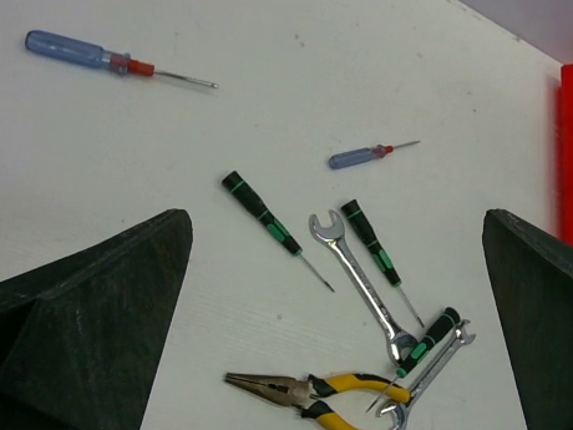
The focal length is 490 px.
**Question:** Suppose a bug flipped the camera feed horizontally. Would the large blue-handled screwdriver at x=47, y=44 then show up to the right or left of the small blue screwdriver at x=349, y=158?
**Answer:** right

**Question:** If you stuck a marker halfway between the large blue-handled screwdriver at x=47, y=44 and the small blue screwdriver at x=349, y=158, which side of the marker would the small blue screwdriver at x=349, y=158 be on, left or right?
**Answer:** right

